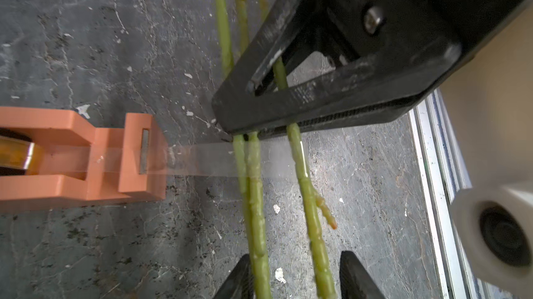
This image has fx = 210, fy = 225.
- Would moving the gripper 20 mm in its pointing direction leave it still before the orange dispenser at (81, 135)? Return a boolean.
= true
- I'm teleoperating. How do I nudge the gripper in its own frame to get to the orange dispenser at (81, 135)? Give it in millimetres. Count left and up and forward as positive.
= 123, 41, 47
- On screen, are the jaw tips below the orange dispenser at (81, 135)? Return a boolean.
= true
